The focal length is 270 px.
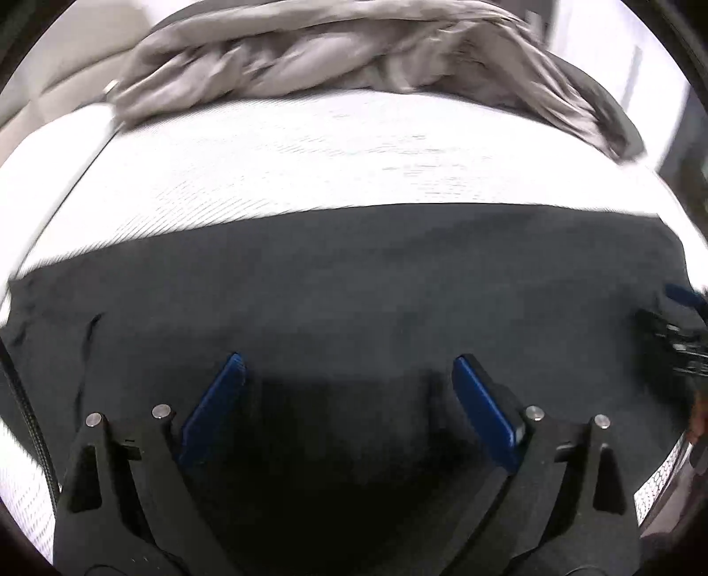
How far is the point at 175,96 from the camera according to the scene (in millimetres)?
335

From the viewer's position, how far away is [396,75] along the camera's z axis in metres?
0.414

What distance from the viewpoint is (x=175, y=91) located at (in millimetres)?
327

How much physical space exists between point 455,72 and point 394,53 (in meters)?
0.171

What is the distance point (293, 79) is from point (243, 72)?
0.094 meters

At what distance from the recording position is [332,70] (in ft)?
1.243

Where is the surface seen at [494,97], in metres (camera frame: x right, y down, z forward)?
(0.348, -0.431, 0.449)

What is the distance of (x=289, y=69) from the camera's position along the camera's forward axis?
0.351m

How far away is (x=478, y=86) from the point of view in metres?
0.441

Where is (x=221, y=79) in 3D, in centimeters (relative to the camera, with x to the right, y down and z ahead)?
(-22.2, -35.9, 33.8)

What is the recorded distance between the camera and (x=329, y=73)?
0.383 metres

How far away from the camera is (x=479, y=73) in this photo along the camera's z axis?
0.399 meters

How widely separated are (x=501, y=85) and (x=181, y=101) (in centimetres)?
66.2
